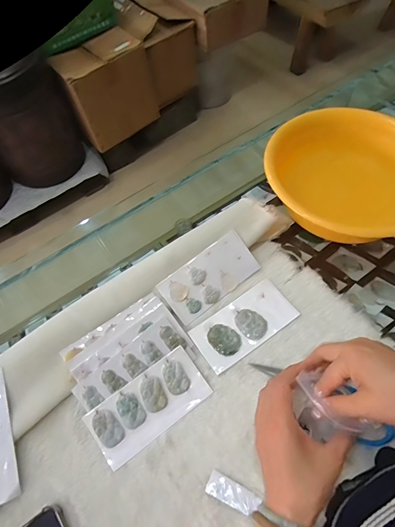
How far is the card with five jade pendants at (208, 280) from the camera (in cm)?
53.4
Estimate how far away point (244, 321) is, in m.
0.51
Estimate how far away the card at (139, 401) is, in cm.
45.0
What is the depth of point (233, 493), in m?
0.40
